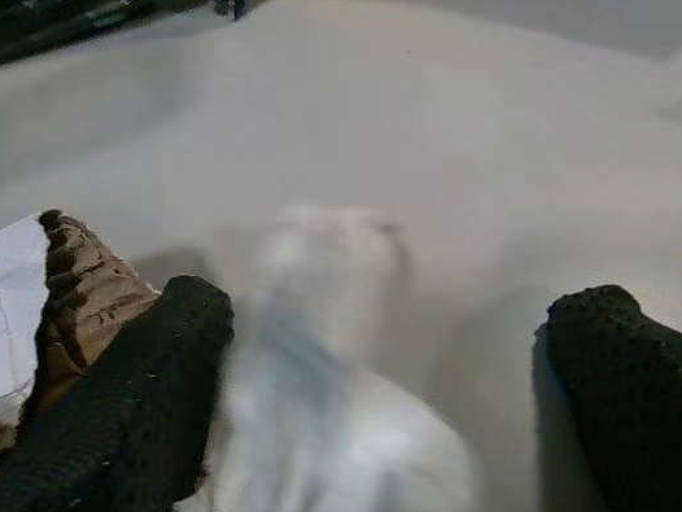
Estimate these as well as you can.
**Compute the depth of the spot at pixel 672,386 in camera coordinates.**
2.5 inches.

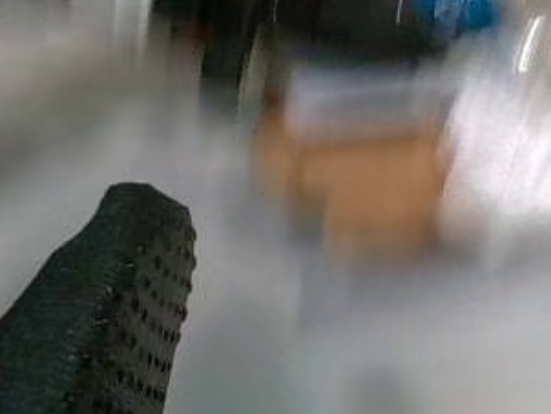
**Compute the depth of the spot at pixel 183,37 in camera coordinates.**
9.1 inches.

